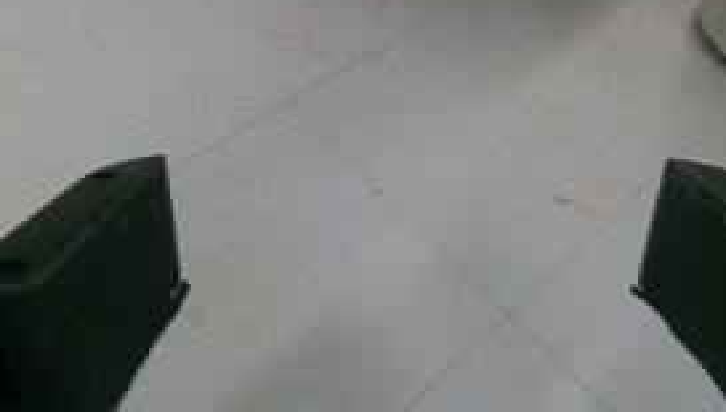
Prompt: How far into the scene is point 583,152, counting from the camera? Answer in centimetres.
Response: Around 17.8 centimetres.

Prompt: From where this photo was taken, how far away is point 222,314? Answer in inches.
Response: About 5.6 inches.

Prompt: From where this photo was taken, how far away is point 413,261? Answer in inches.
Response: Somewhere near 6.1 inches.

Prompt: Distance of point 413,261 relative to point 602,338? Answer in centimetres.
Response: It's about 5.2 centimetres.

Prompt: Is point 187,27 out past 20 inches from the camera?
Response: No.

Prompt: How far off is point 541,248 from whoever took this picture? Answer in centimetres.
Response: Roughly 15.9 centimetres.

